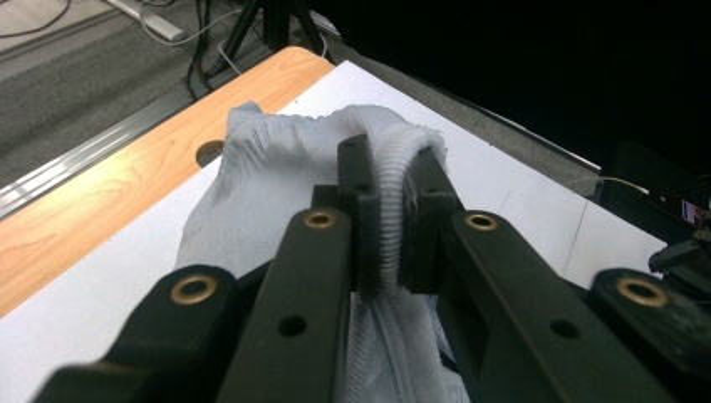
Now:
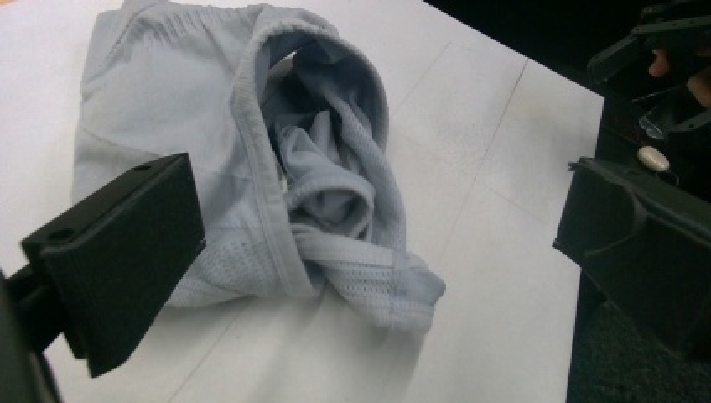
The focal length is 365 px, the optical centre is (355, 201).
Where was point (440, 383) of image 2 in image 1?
out of view
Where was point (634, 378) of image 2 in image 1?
out of view
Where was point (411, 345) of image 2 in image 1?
out of view
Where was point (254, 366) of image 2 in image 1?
out of view
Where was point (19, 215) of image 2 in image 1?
out of view
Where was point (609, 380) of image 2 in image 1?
out of view
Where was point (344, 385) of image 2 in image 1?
out of view
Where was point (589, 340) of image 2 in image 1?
out of view
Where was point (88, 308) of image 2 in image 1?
on the gripper
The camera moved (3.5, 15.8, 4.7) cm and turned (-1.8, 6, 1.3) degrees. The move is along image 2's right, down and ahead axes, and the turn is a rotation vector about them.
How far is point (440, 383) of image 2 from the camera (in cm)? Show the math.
In image 1: out of view, so can't triangulate
Depth by eye ≈ 21.6 cm
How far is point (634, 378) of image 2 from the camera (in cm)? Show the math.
In image 1: out of view, so can't triangulate
Depth by eye ≈ 24.2 cm
